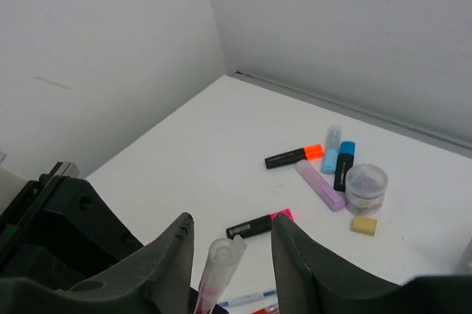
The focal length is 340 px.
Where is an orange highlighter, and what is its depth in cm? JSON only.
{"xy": [313, 152], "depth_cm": 61.5}
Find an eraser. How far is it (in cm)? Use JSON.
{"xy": [365, 226], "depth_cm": 49.5}
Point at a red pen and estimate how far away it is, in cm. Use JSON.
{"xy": [264, 313], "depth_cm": 44.1}
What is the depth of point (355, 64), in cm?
69.3
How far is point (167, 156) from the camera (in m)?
0.703
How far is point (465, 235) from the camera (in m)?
0.468
